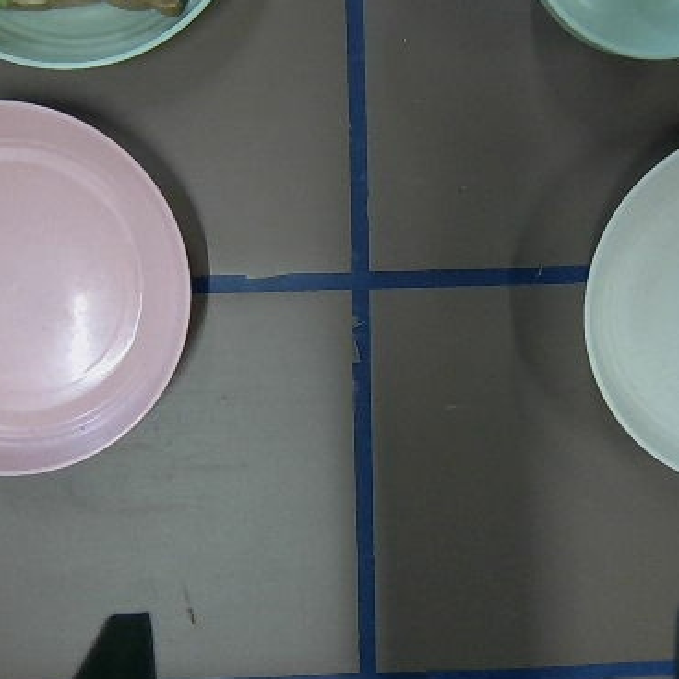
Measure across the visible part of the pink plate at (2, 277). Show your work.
Physical size ≈ 20.0 cm
Edges: (0, 102), (0, 473)
Size in the image = 473 - 102 = 371 px
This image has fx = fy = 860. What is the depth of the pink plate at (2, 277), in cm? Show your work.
Distance from the camera = focal length * physical size / size in the image = 860 * 20.0 / 371 = 46.4 cm
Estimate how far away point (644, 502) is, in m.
0.503
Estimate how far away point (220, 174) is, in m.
0.477
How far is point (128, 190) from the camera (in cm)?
46.3
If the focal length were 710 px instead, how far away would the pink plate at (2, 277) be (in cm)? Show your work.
Distance from the camera = focal length * physical size / size in the image = 710 * 20.0 / 371 = 38.3 cm
